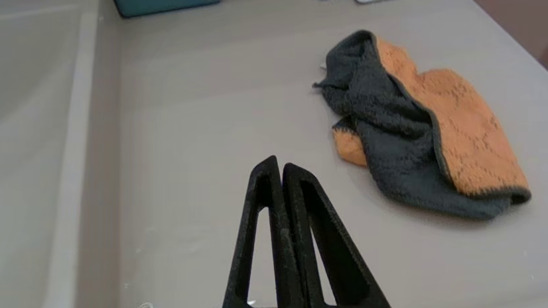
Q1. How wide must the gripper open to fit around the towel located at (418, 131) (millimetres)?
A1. 184 millimetres.

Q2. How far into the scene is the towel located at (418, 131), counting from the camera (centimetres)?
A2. 30 centimetres.

